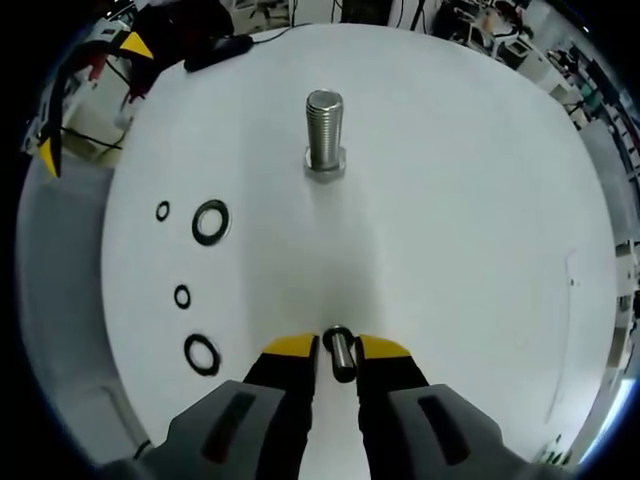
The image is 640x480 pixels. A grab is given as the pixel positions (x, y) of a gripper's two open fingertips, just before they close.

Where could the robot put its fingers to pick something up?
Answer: [[283, 140], [363, 133]]

